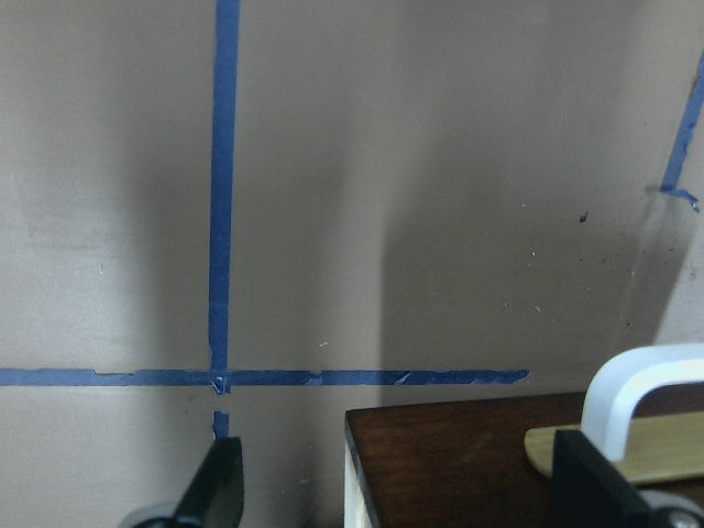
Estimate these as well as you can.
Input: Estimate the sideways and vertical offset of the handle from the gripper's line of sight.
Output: 3.0 in right, 1.0 in up
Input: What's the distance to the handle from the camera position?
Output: 6.3 in
